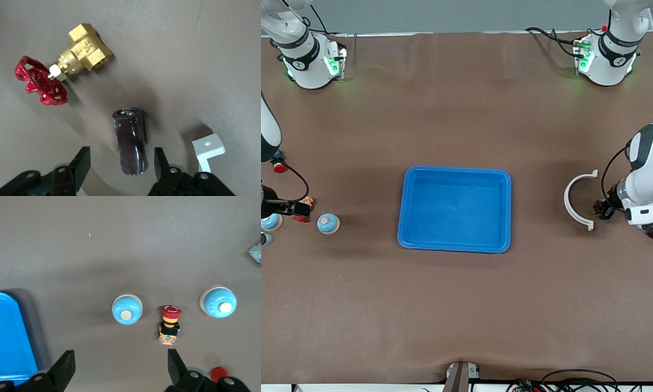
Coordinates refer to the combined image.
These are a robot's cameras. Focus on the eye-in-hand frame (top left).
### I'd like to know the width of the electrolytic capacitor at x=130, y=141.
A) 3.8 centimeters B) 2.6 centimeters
B

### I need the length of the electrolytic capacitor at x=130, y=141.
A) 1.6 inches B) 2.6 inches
B

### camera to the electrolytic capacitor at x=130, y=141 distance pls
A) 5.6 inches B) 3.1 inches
A

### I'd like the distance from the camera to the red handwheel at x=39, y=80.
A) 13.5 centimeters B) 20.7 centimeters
A

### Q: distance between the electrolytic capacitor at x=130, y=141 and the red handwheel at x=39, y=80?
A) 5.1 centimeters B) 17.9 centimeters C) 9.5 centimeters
C

